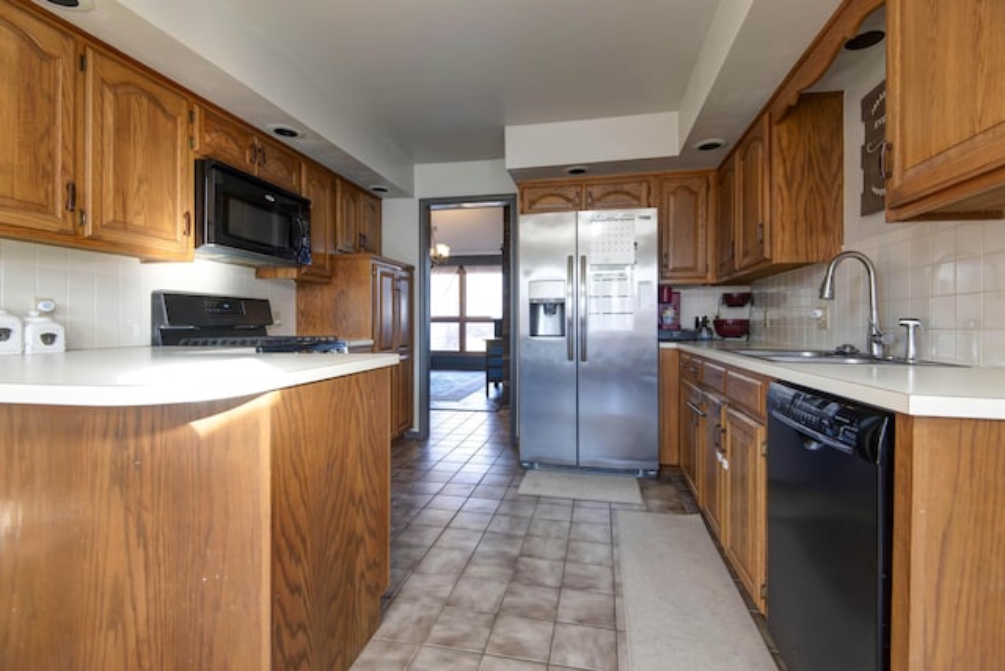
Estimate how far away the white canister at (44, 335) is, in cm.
174.0
